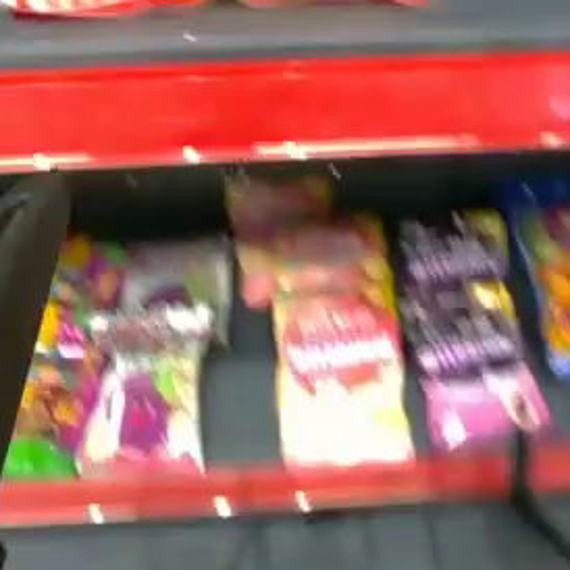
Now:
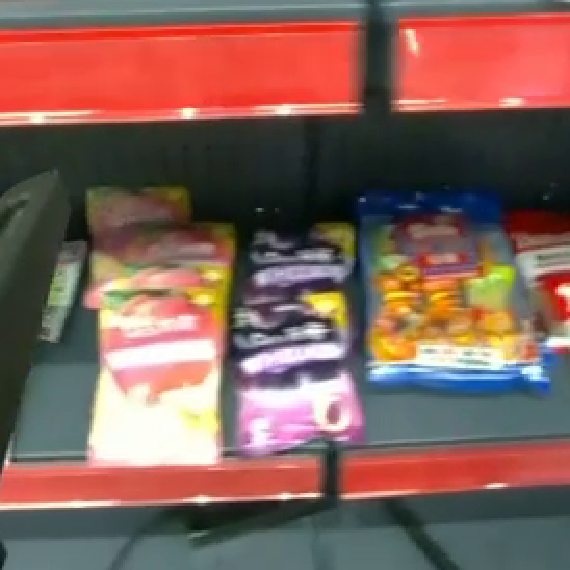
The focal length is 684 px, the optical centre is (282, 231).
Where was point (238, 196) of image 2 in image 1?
[381, 186]
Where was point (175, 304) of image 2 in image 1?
[347, 300]
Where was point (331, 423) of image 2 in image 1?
[522, 419]
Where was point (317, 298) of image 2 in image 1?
[482, 291]
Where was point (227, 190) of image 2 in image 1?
[372, 180]
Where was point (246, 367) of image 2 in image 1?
[428, 363]
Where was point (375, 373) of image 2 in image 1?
[557, 367]
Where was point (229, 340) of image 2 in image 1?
[405, 335]
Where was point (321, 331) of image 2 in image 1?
[494, 326]
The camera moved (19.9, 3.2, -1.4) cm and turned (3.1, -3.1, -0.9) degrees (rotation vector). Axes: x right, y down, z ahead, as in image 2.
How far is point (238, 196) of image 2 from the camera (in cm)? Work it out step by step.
Same point in image 1: (381, 186)
Lens distortion: small
Corrected for the turn = (381, 186) rotated by (-3.1, 3.1, 0.9) degrees = (419, 225)
Disparity in x = 419 - 238 = 181 px
Pixels from centre = 419 - 282 = 137 px
Depth = (focal length * move right - pixels from centre * move ahead) / disparity = (684 * 19.9 - 137 * (-1.4)) / 181 = (13611.6 - (-191.8)) / 181 = 13803.4 / 181 = 76.3 cm
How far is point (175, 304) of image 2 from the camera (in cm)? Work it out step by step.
Same point in image 1: (347, 300)
Lens distortion: small
Corrected for the turn = (347, 300) rotated by (-3.1, 3.1, 0.9) degrees = (384, 340)
Disparity in x = 384 - 175 = 209 px
Pixels from centre = 384 - 282 = 102 px
Depth = (focal length * move right - pixels from centre * move ahead) / disparity = (684 * 19.9 - 102 * (-1.4)) / 209 = (13611.6 - (-142.8)) / 209 = 13754.4 / 209 = 65.8 cm
